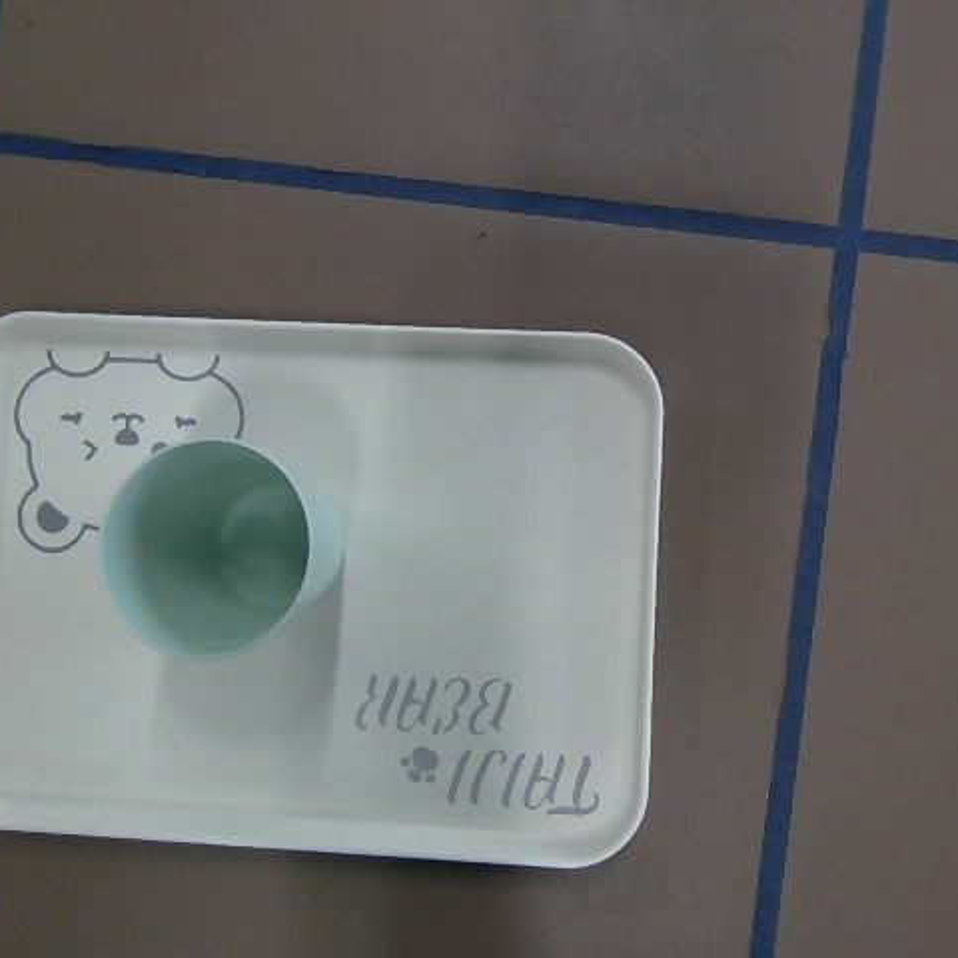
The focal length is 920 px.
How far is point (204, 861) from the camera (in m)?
0.397
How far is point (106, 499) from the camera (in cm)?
40.8
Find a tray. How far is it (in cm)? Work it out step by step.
Position in the image: (452, 709)
Edges: (281, 847), (310, 325)
Span in the image = √((310 − 281)² + (847 − 325)²) = 523 px
Real span ≈ 22.4 cm
Distance from the camera = focal length × real span / span in the image = 920 × 22.4 / 523 = 39.4 cm
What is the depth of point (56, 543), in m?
0.407
